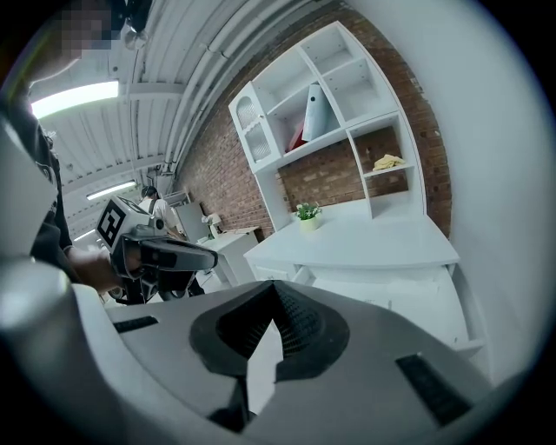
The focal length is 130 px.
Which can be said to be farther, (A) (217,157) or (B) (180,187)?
(B) (180,187)

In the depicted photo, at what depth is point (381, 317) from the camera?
46 mm

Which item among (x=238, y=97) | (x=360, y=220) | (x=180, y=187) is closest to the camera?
(x=360, y=220)

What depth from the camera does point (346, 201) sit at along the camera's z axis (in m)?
0.955

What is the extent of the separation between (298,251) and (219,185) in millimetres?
1805

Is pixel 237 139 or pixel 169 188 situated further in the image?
pixel 169 188

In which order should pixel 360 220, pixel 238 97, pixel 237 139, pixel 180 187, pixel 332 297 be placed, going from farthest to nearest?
pixel 180 187, pixel 237 139, pixel 238 97, pixel 360 220, pixel 332 297

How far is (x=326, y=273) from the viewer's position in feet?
1.754

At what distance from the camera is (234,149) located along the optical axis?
58.88 inches

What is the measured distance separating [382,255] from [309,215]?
518mm

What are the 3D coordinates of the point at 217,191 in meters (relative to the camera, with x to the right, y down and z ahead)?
(-0.965, -0.440, 2.069)

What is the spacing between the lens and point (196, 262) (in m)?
0.153

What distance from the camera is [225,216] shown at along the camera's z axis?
7.184ft

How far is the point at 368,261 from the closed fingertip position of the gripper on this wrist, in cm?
44.0

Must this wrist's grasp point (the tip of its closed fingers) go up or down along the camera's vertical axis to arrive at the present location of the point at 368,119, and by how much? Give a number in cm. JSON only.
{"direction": "up", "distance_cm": 52.0}

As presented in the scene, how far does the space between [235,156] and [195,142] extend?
1296 mm

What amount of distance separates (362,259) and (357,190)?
0.660 meters

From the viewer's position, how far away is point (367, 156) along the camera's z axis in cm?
74.2

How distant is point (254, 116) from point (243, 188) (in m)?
0.954

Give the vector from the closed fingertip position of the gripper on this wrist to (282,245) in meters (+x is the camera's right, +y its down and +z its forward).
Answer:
(0.053, 0.116, 0.683)

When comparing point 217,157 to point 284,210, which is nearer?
point 284,210

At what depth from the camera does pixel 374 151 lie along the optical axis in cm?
70.5

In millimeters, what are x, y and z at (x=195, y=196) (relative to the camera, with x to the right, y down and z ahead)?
(-1892, -497, 2794)

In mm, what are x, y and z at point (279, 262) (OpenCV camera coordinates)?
(21, 230, 648)

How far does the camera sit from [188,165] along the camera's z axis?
248.8 centimetres

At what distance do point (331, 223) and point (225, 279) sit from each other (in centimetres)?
194.4

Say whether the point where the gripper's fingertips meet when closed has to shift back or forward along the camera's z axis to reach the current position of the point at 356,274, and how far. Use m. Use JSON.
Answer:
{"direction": "forward", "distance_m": 0.334}
